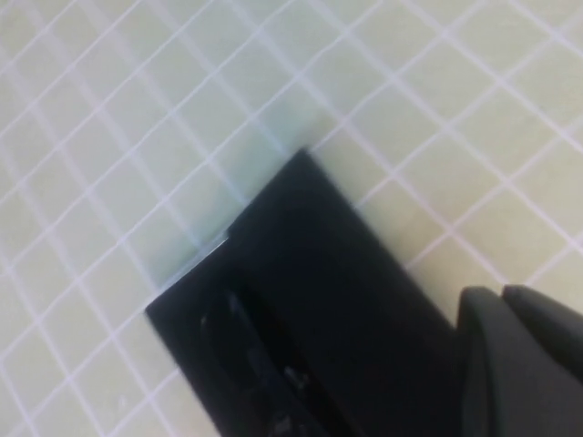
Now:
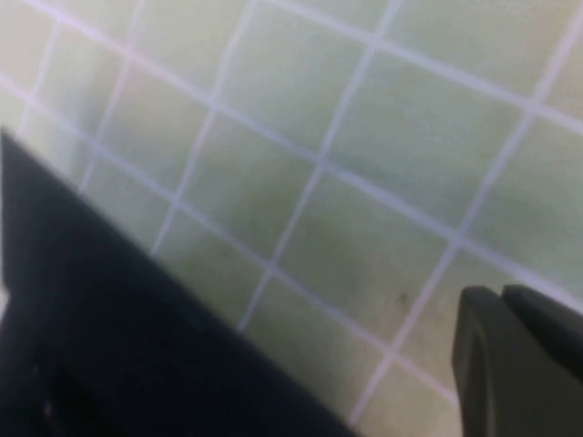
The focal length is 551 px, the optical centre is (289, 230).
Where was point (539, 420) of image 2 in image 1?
on the gripper
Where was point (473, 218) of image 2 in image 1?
[522, 283]
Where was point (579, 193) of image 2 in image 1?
[582, 287]
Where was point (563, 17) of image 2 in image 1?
out of view
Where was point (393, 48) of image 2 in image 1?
[498, 177]
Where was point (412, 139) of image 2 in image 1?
[496, 230]
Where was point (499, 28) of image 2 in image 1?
[561, 190]
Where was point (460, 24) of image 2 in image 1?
[540, 179]
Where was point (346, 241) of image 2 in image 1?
[438, 274]
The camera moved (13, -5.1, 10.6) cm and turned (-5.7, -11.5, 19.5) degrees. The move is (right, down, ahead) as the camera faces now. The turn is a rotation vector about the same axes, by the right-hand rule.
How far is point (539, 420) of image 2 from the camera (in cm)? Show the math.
Same point in image 1: it moves with the camera, so can't triangulate
Estimated depth ≈ 6.3 cm
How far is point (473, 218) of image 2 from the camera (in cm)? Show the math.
Same point in image 1: (522, 283)
Lens distortion: small
With the camera's turn undone = (522, 283) rotated by (5.7, 11.5, -19.5) degrees = (661, 121)
Parallax in x = 661 - 473 = 188 px
Pixels from centre = 661 - 289 = 372 px
Depth = (focal length × move right - pixels from centre × move ahead) / parallax = (551 × 13 - 372 × 10.6) / 188 = (7163 - 3943.2) / 188 = 3219.8 / 188 = 17.1 cm
